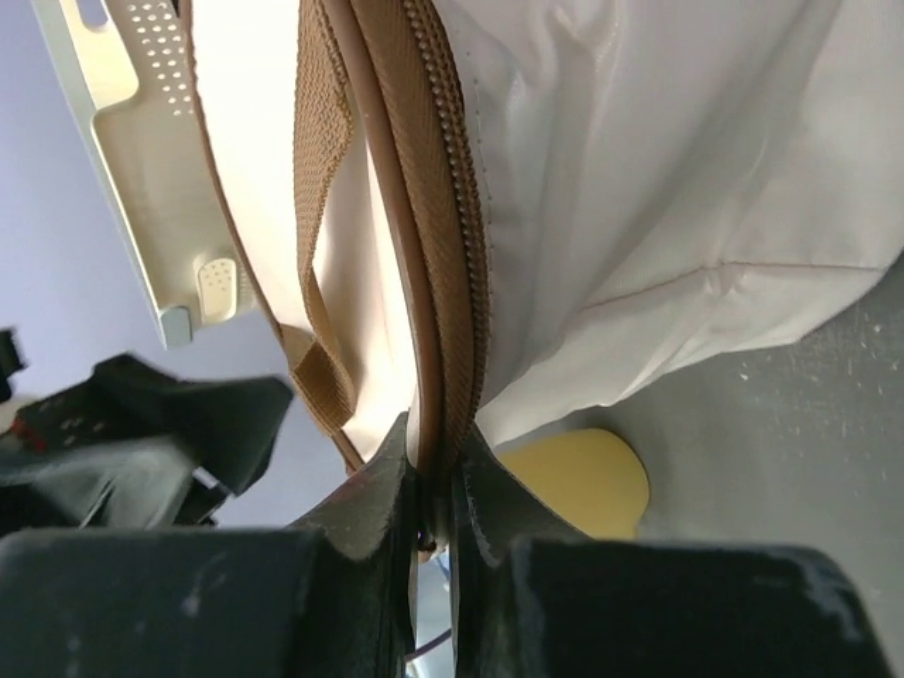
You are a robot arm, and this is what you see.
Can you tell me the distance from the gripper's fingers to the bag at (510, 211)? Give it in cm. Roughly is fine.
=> It's 7 centimetres.
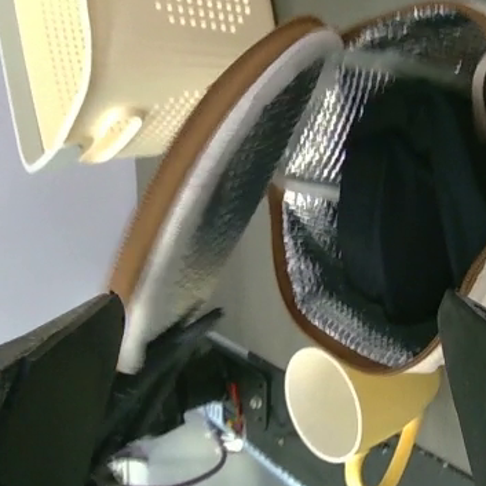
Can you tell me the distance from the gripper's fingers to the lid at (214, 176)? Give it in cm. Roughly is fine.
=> It's 5 centimetres.
